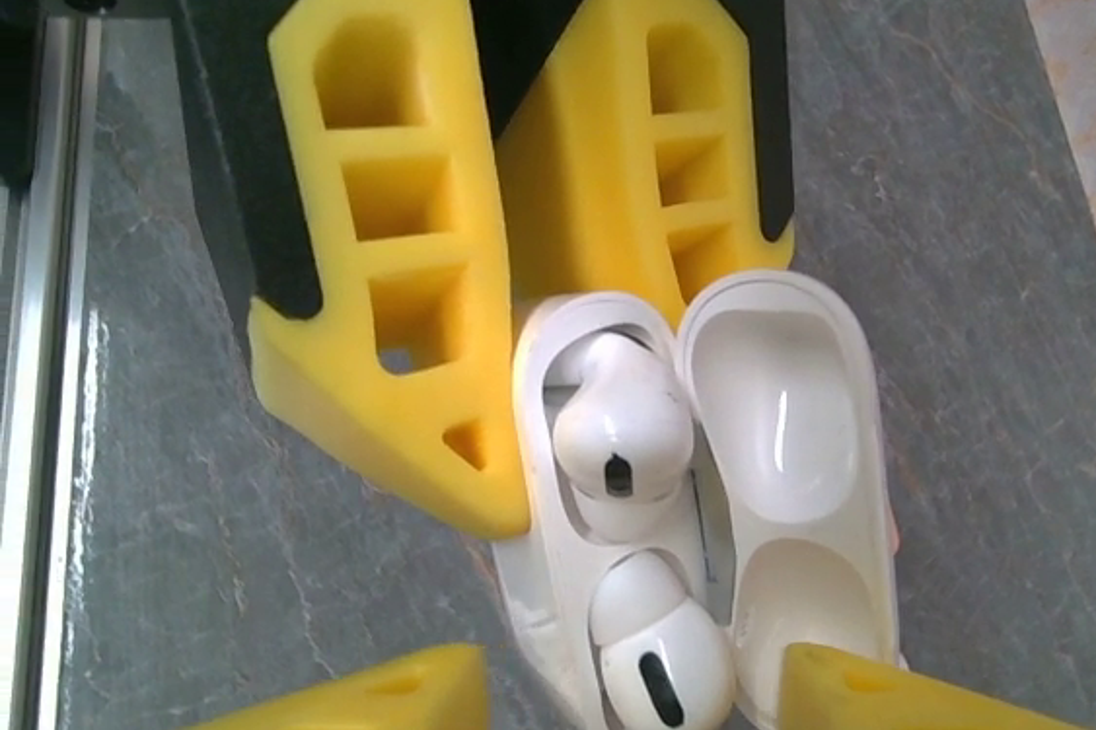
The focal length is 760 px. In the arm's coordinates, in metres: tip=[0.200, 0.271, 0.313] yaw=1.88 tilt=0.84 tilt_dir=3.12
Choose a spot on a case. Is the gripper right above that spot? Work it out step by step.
Case: pixel (530, 575)
Spot straight below the gripper: (633, 678)
Gap right in the picture ≈ -0.015 m
Gap up in the picture ≈ 0.011 m
Picture right, in the arm's axes = (cos(yaw), sin(yaw)) = (cos(1.88), sin(1.88)) = (-0.304, 0.953)
Picture up, in the arm's axes = (-sin(yaw), cos(yaw)) = (-0.953, -0.304)
Move = gap right * picture right + gap up * picture up = -0.015 * (-0.304, 0.953) + 0.011 * (-0.953, -0.304) = (-0.006, -0.018) m
New position = tip + move = (0.200, 0.271) + (-0.006, -0.018) = (0.194, 0.253) m
Distance to move = sqrt((-0.006)^2 + (-0.018)^2) = 0.019 m
Lined up (within 0.02 m)? 0.019 < 0.02, so yes
